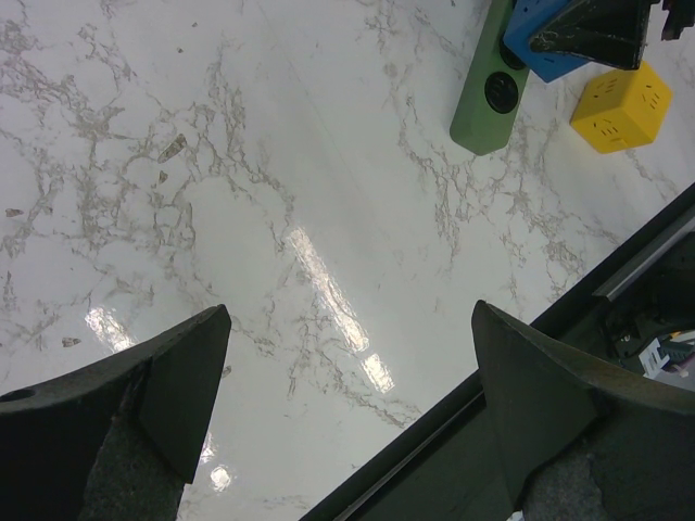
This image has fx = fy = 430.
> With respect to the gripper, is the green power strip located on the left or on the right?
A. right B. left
A. right
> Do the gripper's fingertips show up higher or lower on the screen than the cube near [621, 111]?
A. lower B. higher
A. lower
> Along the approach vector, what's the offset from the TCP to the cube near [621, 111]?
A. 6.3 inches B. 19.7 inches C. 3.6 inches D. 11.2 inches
D. 11.2 inches
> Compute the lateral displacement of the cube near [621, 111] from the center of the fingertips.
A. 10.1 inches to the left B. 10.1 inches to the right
B. 10.1 inches to the right
